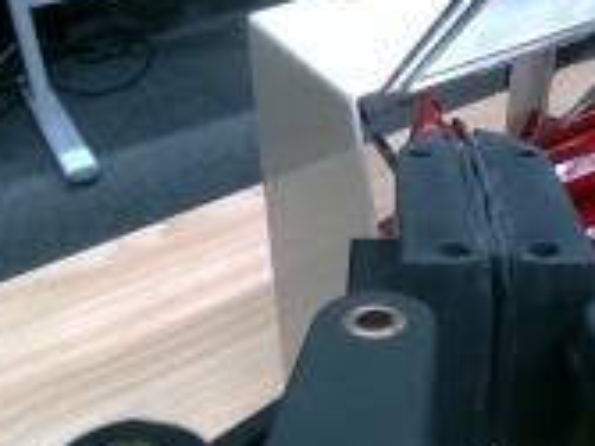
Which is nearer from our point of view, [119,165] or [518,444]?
[518,444]

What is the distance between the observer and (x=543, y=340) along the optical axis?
80mm

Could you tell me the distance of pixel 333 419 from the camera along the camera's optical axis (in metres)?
0.061

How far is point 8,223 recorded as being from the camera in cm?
159.5

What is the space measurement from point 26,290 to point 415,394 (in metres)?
0.491

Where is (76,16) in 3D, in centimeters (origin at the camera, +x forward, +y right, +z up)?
(224.1, -62.1, 59.1)

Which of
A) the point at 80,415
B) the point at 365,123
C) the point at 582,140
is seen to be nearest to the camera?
the point at 365,123

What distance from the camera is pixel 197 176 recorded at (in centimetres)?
169.1

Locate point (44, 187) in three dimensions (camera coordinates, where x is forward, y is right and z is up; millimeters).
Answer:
(1679, -519, 78)

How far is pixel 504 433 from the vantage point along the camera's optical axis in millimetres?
84

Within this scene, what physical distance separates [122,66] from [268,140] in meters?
1.900

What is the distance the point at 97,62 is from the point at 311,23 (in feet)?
6.426

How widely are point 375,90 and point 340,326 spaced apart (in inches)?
5.54

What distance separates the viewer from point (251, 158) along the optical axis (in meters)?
1.738

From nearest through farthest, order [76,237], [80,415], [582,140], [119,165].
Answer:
[582,140] < [80,415] < [76,237] < [119,165]

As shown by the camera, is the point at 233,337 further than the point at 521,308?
Yes

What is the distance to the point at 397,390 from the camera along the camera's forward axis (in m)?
0.063

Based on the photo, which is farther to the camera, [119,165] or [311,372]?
[119,165]

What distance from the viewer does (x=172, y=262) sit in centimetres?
53.3

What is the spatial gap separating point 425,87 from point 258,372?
0.946 feet

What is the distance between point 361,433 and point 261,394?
39.5 centimetres

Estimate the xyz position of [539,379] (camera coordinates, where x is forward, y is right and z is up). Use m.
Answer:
(0.081, 0.026, -0.017)

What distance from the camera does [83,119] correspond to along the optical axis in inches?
73.90
